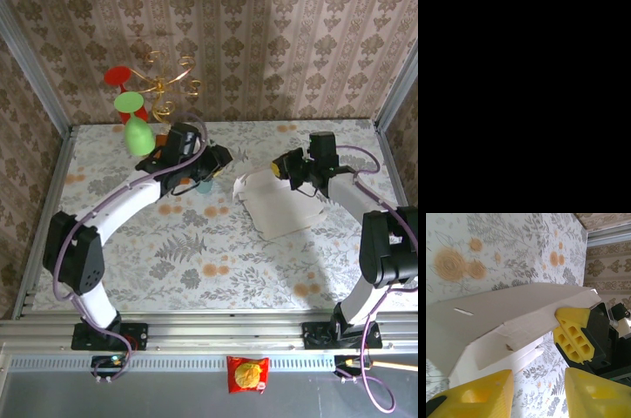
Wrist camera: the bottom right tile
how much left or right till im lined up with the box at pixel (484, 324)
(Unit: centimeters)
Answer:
4.8 centimeters left
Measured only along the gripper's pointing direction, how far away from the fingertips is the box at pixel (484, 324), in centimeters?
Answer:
5.9 centimeters
